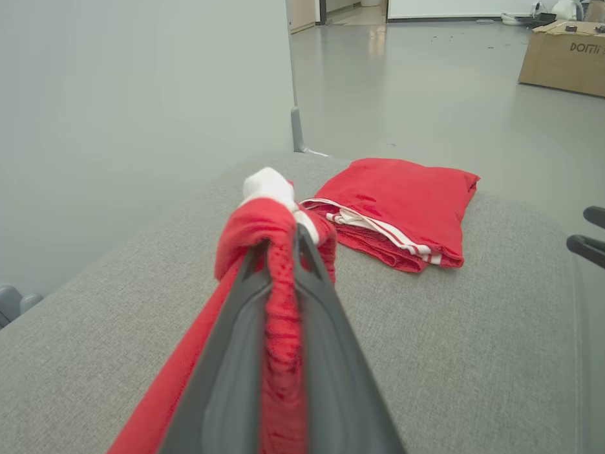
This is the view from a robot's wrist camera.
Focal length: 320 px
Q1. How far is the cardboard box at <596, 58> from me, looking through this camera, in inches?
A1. Maybe 58 in.

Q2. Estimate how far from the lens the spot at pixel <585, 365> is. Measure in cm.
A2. The camera is 28 cm from the spot at pixel <585, 365>.

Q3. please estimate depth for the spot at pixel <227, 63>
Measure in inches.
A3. It's about 32 in away.

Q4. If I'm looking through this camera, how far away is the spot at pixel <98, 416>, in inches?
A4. Depth: 9 in.

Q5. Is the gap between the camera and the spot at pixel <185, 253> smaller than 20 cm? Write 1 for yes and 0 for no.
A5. 0

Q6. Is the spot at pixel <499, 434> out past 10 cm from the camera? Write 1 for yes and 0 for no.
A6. 1

